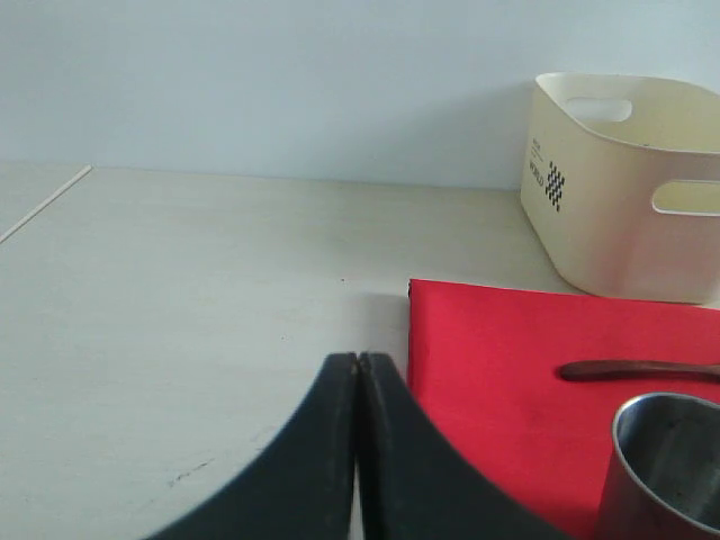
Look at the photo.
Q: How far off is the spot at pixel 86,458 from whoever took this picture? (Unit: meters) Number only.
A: 0.346
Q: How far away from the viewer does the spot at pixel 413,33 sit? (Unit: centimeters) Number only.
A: 62.5
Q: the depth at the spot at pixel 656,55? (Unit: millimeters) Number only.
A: 630
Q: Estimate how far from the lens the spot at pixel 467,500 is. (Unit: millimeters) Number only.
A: 66
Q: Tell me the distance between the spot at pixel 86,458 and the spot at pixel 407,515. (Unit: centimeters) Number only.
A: 34.8
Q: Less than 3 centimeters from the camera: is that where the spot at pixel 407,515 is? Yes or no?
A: No
